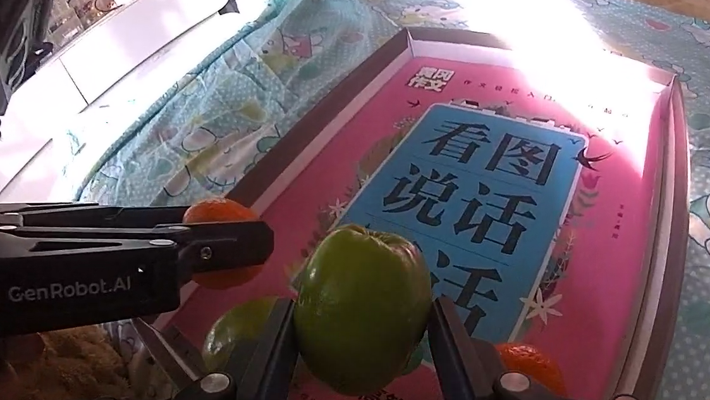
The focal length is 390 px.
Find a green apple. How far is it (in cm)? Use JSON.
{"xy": [361, 312], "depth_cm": 9.6}
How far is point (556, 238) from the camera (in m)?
0.17
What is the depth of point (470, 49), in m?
0.28
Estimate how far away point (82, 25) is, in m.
0.94
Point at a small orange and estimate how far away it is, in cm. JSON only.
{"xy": [520, 357], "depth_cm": 11.4}
